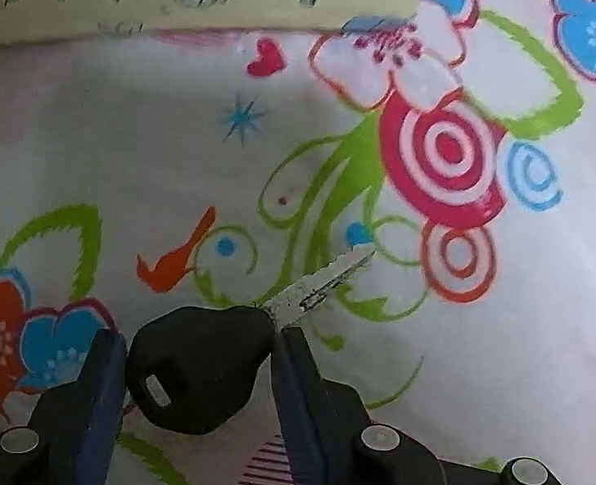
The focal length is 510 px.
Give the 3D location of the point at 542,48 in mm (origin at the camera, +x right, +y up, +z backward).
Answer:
(113, 83, -196)

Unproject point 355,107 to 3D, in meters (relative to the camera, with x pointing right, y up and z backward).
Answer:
(0.021, 0.046, -0.172)

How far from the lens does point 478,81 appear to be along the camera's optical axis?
0.18 metres

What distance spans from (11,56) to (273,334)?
0.453 ft

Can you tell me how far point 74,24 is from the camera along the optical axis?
14.8 centimetres

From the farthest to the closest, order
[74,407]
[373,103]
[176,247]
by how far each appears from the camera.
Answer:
[373,103] > [176,247] > [74,407]

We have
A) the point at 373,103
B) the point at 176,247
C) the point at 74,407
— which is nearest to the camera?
the point at 74,407

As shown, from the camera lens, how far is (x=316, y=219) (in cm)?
15.9

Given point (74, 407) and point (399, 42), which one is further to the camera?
point (399, 42)

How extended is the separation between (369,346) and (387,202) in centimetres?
4.7

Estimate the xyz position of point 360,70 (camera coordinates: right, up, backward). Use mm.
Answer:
(24, 62, -177)

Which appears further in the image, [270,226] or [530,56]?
[530,56]

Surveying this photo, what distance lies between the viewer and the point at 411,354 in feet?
0.50

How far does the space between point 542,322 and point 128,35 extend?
18.0 centimetres

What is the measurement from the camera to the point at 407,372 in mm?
152

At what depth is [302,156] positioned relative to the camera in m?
0.16

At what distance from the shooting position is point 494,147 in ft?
0.58

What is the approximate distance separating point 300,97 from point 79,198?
82 mm

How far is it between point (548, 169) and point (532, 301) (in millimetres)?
52

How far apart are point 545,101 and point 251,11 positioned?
0.412 feet

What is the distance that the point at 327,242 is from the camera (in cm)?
15.8

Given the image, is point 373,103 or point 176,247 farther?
point 373,103

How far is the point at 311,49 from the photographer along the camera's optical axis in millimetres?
176
